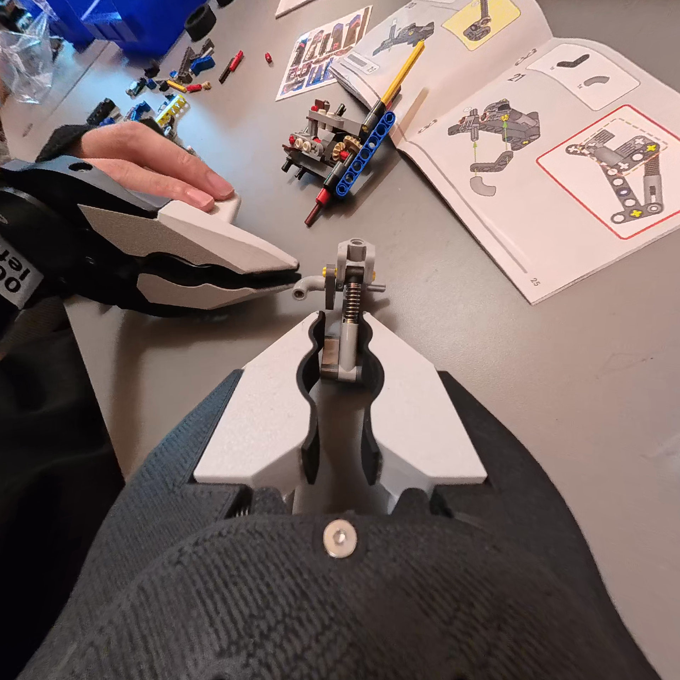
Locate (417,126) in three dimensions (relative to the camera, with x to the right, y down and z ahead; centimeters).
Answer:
(5.0, -13.8, 18.4)

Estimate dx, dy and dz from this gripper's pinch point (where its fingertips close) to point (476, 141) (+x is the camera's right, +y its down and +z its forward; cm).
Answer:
(7.6, -9.7, 0.7)

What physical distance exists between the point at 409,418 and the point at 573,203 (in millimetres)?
137

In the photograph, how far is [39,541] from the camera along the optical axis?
0.17 meters

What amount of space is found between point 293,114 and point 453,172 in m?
0.17

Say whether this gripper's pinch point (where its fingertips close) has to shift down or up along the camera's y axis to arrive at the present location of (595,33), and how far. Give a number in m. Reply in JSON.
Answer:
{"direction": "up", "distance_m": 0.156}

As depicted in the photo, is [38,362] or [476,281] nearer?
[476,281]

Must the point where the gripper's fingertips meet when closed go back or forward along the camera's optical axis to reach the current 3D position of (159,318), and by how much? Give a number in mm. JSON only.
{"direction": "forward", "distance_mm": 80}

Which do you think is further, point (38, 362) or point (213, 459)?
point (38, 362)

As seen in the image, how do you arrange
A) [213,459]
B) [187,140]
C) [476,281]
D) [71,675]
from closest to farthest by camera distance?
[71,675], [213,459], [476,281], [187,140]

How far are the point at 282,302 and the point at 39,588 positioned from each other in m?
0.22

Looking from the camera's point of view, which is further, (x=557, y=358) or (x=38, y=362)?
(x=38, y=362)

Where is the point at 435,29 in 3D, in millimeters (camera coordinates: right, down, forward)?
(63, -205, 189)

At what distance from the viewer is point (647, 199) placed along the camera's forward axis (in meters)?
0.12

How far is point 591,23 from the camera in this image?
16.1cm

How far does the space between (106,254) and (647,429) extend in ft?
0.84

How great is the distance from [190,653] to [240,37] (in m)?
0.51

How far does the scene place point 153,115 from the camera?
1.200 ft

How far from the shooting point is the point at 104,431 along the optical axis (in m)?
0.22

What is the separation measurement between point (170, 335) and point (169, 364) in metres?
0.02

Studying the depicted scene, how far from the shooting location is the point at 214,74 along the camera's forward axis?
332mm

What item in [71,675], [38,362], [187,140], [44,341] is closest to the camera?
[71,675]

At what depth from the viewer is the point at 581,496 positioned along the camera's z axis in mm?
104

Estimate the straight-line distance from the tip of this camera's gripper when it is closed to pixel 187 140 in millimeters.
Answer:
303

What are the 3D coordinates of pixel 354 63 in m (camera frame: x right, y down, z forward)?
(0.011, -0.216, 0.223)

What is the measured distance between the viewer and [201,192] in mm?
158

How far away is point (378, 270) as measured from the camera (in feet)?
0.55
